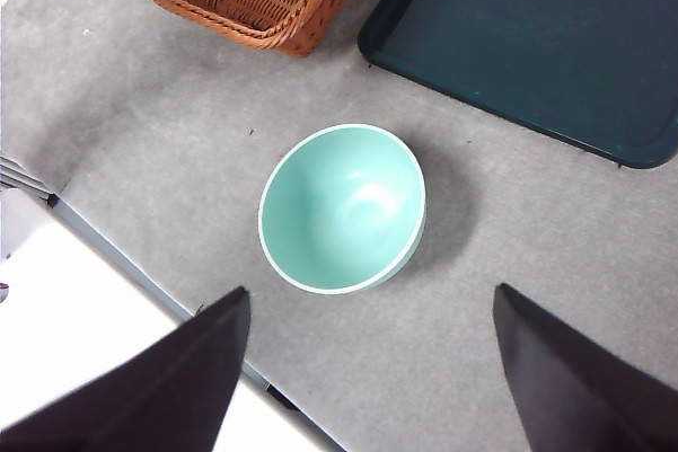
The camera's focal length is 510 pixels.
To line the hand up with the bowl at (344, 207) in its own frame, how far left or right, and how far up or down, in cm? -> Move 2 cm left and 9 cm down.
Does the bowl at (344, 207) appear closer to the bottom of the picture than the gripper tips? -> No.
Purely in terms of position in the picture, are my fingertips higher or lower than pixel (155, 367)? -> The fingertips are higher in the picture.
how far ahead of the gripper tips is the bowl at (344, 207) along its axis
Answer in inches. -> 10 in forward.
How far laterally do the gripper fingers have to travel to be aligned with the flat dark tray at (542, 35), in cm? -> Estimate: 13 cm right.
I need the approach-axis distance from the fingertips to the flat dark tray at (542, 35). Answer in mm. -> Still 302 mm.
